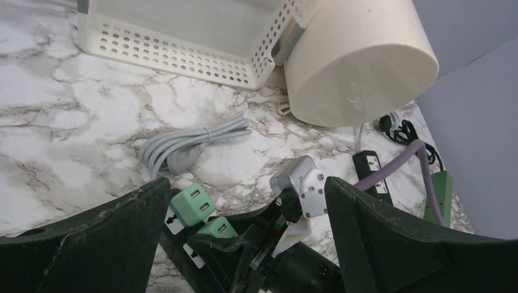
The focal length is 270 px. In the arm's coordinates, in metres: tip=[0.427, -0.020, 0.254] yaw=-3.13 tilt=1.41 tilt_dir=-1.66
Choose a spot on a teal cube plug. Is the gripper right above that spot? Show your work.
Teal cube plug: at (191, 204)
Spot straight below the gripper: (159, 246)
Error right in the image ~ 0.012 m
Error up in the image ~ 0.034 m
Image right, in the arm's axes = (cos(yaw), sin(yaw)) = (cos(-3.13), sin(-3.13)) = (-1.000, -0.012)
Image up, in the arm's axes = (-sin(yaw), cos(yaw)) = (0.012, -1.000)
Move = error right * image right + error up * image up = 0.012 * (-1.000, -0.012) + 0.034 * (0.012, -1.000) = (-0.012, -0.034) m
Target = tip + move = (0.427, -0.020) + (-0.012, -0.034) = (0.415, -0.054) m
Distance to move = sqrt((-0.012)**2 + (-0.034)**2) = 0.036 m
Lined up (within 0.02 m)? 0.036 >= 0.02, so no
